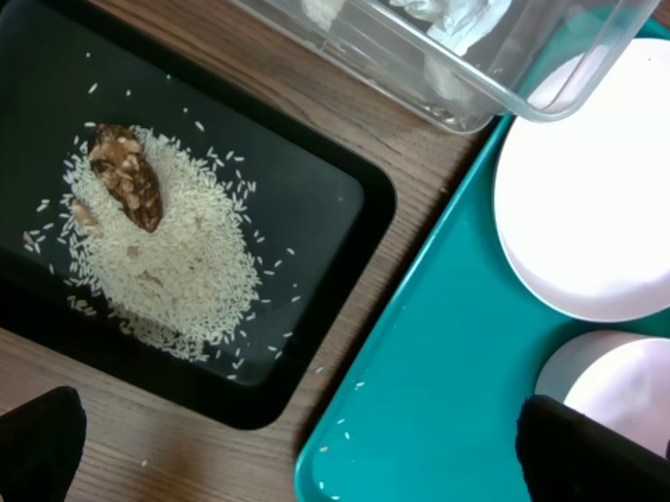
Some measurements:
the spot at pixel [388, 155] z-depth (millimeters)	305
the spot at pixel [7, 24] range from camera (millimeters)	249
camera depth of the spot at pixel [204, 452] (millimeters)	324
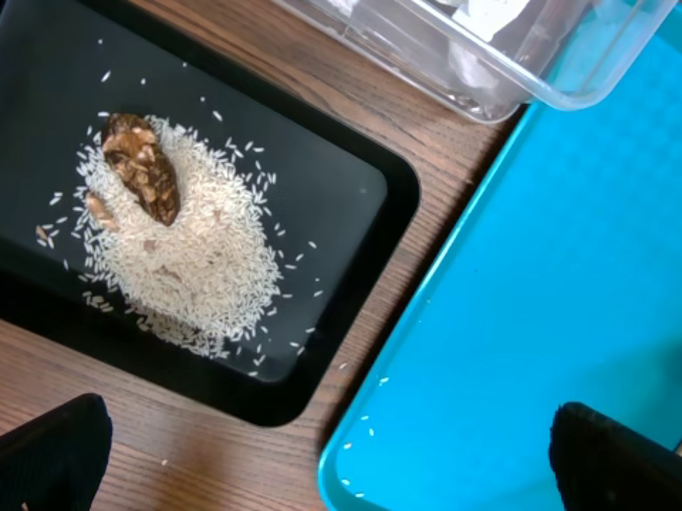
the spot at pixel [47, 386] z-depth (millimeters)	302
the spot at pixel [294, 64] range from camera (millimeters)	280
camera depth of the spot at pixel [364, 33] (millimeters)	275
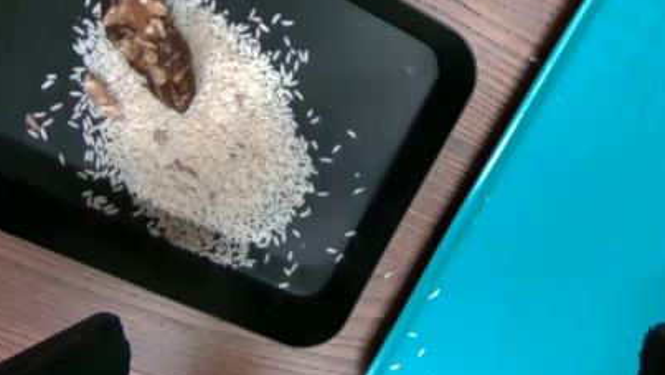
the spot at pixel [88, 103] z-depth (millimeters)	290
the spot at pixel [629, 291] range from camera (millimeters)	336
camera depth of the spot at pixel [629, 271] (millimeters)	332
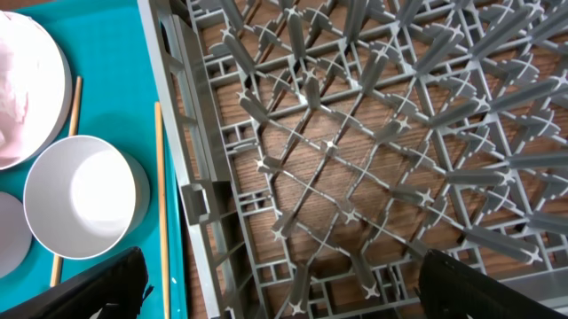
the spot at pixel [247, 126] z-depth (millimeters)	303
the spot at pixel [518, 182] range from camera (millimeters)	255
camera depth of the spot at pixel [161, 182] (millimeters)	310
